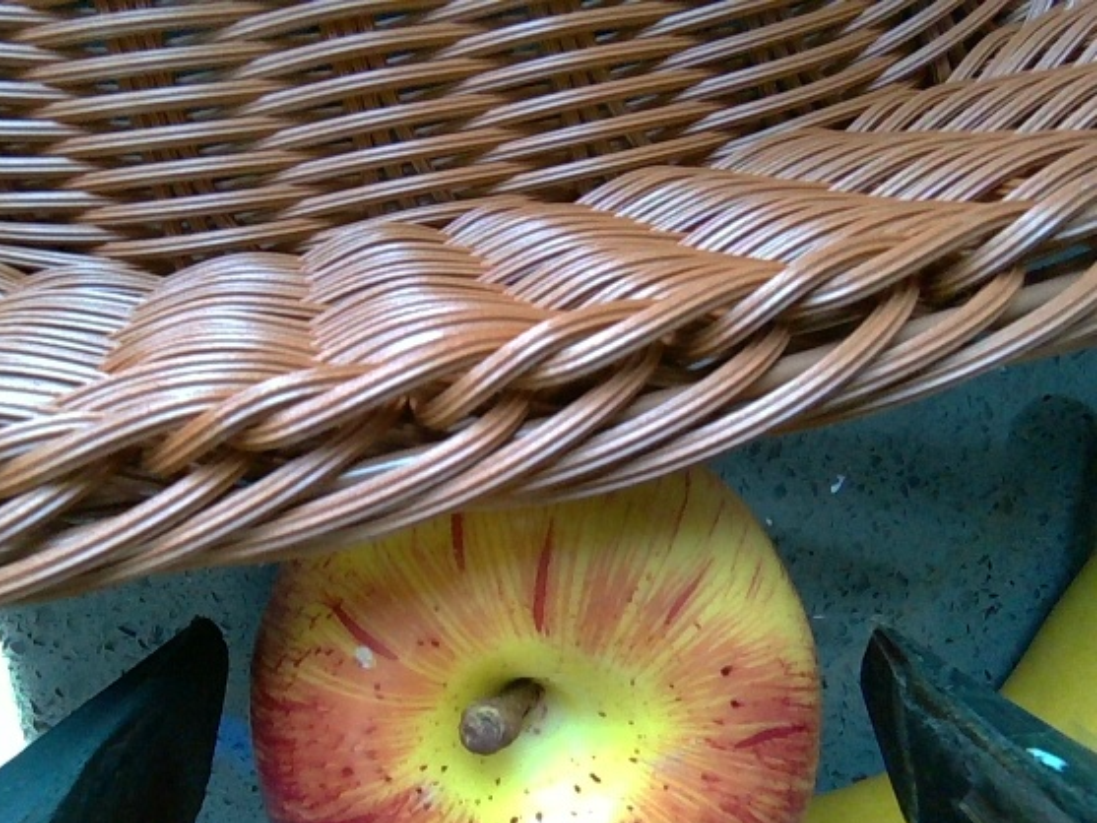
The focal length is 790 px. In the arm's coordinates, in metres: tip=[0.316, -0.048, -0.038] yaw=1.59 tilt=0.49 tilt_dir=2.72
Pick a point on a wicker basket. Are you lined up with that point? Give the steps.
Wicker basket: pixel (227, 280)
Spot straight below the gripper: (534, 648)
Offset right in the picture ≈ -0.039 m
Offset up in the picture ≈ 0.048 m
Picture right, in the arm's axes = (cos(yaw), sin(yaw)) = (cos(1.59), sin(1.59)) = (-0.019, 1.000)
Picture up, in the arm's axes = (-sin(yaw), cos(yaw)) = (-1.000, -0.019)
Move = offset right × picture right + offset up × picture up = -0.039 × (-0.019, 1.000) + 0.048 × (-1.000, -0.019) = (-0.047, -0.040) m
Goal = tip + move = (0.316, -0.048) + (-0.047, -0.040) = (0.269, -0.088) m
Length of the move = √((-0.047)² + (-0.040)²) = 0.062 m
Lined up (within 0.02 m)? 0.062 ≥ 0.02, so no
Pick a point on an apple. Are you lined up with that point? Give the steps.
Apple: pixel (538, 719)
Spot straight below the gripper: (534, 648)
Offset right in the picture ≈ -0.001 m
Offset up in the picture ≈ -0.008 m
Picture right, in the arm's axes = (cos(yaw), sin(yaw)) = (cos(1.59), sin(1.59)) = (-0.019, 1.000)
Picture up, in the arm's axes = (-sin(yaw), cos(yaw)) = (-1.000, -0.019)
Move = offset right × picture right + offset up × picture up = -0.001 × (-0.019, 1.000) + (-0.008) × (-1.000, -0.019) = (0.008, -0.001) m
Goal = tip + move = (0.316, -0.048) + (0.008, -0.001) = (0.324, -0.049) m
Length of the move = √(0.008² + (-0.001)²) = 0.008 m
Lined up (within 0.02 m)? 0.008 < 0.02, so yes
